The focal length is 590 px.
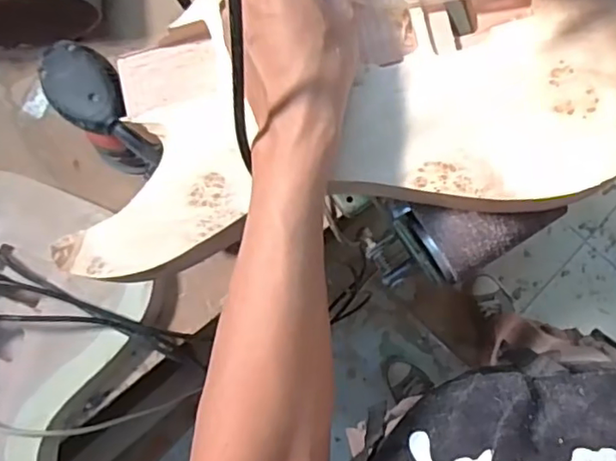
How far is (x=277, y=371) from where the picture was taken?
1.084 ft

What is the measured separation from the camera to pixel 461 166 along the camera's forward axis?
0.388 meters

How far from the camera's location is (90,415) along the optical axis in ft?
2.400

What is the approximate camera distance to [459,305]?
1.338m

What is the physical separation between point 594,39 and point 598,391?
237 millimetres

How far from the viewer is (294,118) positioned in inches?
13.95

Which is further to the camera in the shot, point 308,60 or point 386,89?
point 386,89

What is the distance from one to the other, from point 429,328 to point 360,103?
1.019m

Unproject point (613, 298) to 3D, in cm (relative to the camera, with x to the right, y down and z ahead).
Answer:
(70.6, 15.7, 127.4)

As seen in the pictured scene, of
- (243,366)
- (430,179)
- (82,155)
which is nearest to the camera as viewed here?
(243,366)

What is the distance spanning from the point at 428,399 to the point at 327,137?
0.680ft

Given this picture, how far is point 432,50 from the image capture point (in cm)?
40.2

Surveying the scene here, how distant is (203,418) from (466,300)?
1.087 metres

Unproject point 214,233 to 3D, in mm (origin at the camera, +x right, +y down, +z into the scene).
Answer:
(-61, 4, 420)

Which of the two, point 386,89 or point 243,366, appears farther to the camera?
point 386,89

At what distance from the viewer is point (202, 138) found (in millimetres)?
421

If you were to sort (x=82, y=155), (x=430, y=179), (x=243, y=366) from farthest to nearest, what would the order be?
(x=82, y=155) > (x=430, y=179) > (x=243, y=366)

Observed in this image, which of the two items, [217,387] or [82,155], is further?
[82,155]

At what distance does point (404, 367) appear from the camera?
1321mm

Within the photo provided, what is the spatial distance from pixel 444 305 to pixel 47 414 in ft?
2.943

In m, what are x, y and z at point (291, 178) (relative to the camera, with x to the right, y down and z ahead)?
(-0.007, -0.029, 0.348)

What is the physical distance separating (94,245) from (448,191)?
248mm

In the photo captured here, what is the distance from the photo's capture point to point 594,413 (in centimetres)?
36.9
